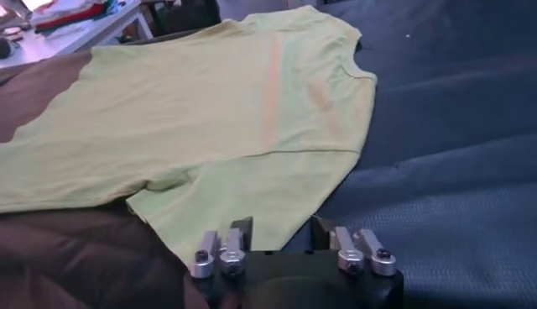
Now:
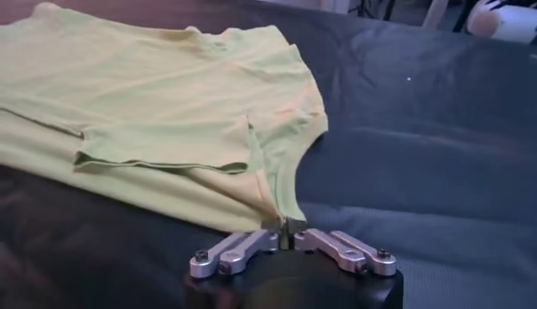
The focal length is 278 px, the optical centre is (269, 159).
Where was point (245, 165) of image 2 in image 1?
moved
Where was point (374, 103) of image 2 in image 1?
[384, 66]
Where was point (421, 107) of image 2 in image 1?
[431, 55]
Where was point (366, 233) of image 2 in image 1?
[434, 177]
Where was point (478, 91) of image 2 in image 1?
[479, 24]
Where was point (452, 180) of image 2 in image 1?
[495, 104]
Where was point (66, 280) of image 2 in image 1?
out of view
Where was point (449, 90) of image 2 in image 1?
[450, 32]
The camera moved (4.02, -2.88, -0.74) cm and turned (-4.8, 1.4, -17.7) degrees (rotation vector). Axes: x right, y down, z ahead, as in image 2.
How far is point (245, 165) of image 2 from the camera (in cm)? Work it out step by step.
Match in image 1: it moved, so can't triangulate
Estimated depth ≈ 28.5 cm
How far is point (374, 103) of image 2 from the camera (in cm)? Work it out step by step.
Match in image 1: (384, 66)
Lens distortion: small
With the camera's turn undone = (384, 66) rotated by (4.8, -1.4, 17.7) degrees = (406, 80)
Disparity in x = 406 - 374 = 32 px
Pixels from centre = 406 - 269 = 137 px
Depth = (focal length × move right - pixels from centre × move ahead) / disparity = (278 × 4.02 - 137 × (-0.74)) / 32 = (1117.56 - (-101.38)) / 32 = 1218.94 / 32 = 38.1 cm
